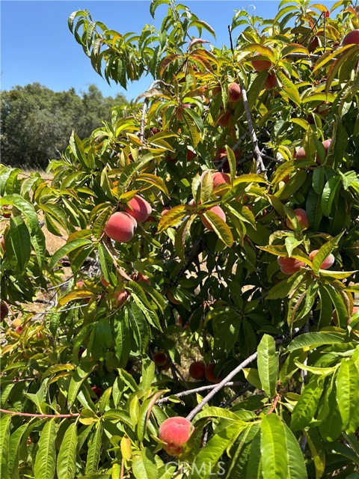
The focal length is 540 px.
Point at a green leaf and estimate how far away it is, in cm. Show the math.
Pixel: (268, 365)
Endpoints: (266, 334), (270, 397)
Apparent size = √((270 - 266)² + (397 - 334)²) = 63 px
Real size ≈ 10.5 cm
Depth = focal length · real size / apparent size = 540 · 10.5 / 63 = 90.0 cm
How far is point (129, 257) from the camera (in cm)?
132.7
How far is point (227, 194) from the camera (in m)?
1.114
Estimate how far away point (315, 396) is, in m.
0.837
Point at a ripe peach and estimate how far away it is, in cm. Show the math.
Pixel: (175, 434)
Endpoints: (168, 453), (180, 417)
Apparent size = √((180 - 168)² + (453 - 417)²) = 38 px
Real size ≈ 6.9 cm
Depth = focal length · real size / apparent size = 540 · 6.9 / 38 = 98.1 cm
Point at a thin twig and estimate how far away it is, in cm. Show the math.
Pixel: (221, 385)
Endpoints: (187, 418), (256, 352)
Apparent size = √((256 - 187)² + (418 - 352)²) = 95 px
Real size ≈ 17.5 cm
Depth = focal length · real size / apparent size = 540 · 17.5 / 95 = 99.5 cm
